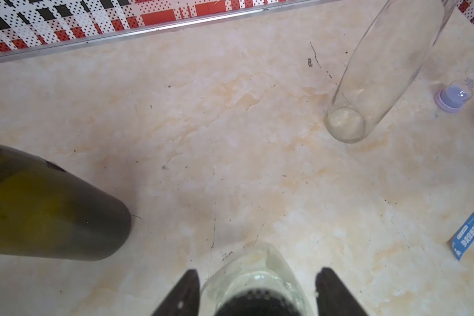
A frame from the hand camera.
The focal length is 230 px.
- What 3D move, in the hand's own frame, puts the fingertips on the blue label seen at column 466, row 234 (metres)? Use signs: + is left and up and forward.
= [-0.291, -0.155, 0.176]
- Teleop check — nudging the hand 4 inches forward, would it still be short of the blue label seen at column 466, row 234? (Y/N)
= Y
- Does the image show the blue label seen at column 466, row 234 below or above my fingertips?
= above
